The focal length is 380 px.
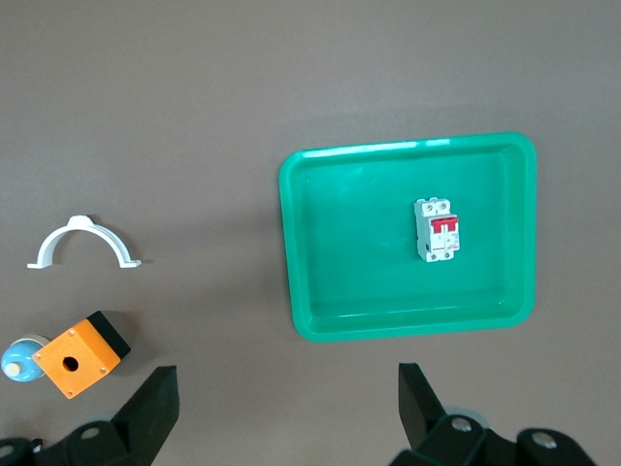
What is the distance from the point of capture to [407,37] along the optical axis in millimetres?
478

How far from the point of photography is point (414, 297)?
0.539 metres

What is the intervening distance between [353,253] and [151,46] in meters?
0.382

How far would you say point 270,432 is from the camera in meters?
0.579

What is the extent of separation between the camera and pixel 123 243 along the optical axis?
1.730 ft

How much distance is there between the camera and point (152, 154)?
506 millimetres

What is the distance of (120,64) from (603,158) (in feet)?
2.148

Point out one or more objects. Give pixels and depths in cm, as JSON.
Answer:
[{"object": "green tray", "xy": [310, 320], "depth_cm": 53.1}]

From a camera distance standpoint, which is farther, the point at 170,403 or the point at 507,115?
the point at 507,115

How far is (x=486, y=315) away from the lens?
522 millimetres

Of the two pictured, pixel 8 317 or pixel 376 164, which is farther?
pixel 8 317

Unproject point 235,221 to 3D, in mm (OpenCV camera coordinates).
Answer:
(-107, -18, 521)

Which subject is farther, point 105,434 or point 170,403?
point 170,403

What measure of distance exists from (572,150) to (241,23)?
47.0cm

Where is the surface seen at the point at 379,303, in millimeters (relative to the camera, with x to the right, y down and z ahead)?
(97, 99, 541)

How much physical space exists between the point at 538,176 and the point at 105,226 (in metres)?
0.602

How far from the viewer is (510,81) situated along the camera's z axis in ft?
1.598

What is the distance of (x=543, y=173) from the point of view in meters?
0.508
